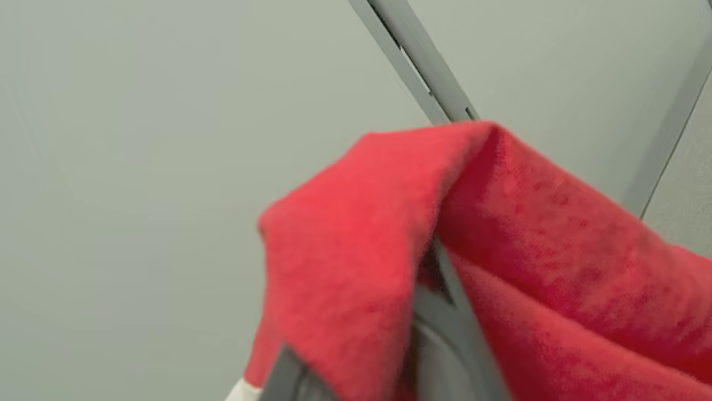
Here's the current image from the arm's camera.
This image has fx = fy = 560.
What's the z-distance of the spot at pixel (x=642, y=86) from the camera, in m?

1.051 m

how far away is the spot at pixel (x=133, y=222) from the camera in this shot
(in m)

0.502 m

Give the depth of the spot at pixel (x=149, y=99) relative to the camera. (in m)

0.516 m

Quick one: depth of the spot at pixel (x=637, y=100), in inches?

40.9 in

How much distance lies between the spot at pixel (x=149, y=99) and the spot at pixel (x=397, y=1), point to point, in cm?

36.1 cm

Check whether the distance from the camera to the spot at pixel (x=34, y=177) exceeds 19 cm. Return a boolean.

true

